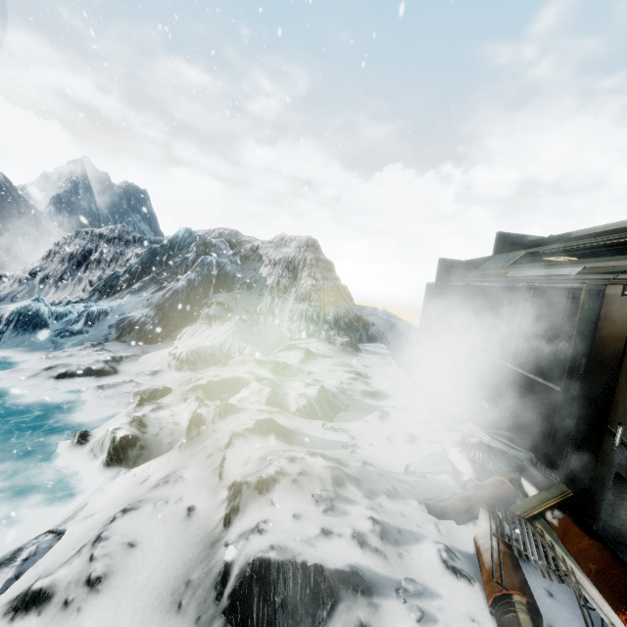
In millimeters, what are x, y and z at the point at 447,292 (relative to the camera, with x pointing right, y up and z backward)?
(3866, 609, -9062)

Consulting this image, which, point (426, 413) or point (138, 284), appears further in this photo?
point (138, 284)

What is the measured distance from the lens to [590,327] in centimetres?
417

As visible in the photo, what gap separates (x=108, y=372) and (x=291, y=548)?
27.3ft

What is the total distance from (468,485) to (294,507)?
8.51ft

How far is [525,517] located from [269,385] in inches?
181

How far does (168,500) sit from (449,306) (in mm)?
7849

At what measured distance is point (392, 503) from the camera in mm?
3576

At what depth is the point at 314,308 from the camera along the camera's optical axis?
559 inches

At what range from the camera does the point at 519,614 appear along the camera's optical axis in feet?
7.58

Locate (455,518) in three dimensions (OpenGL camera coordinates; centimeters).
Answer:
(157, -228, -348)

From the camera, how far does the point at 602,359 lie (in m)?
3.98

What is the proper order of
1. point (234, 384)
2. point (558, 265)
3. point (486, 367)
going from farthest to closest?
point (234, 384) > point (486, 367) > point (558, 265)

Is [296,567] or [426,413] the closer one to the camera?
[296,567]

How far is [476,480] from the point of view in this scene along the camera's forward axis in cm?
418

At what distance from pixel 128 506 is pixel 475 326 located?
22.8 ft

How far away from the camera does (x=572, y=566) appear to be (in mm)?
2941

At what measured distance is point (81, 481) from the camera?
196 inches

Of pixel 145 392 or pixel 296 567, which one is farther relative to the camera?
pixel 145 392

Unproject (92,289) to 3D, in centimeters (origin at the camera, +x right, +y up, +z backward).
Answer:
(-1023, 111, -1452)

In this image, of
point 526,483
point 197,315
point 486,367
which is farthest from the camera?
point 197,315

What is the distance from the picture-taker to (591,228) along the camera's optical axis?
26.7 feet

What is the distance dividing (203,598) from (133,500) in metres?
2.05
